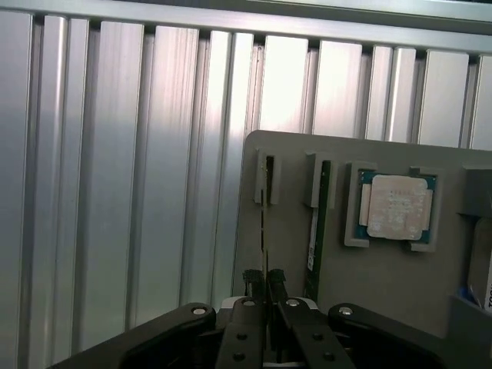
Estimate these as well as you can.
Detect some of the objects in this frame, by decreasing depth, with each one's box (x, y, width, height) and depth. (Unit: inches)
- gray plastic tray: [234, 131, 258, 206]; 8.6 in
- CPU processor chip: [359, 175, 74, 66]; 8.0 in

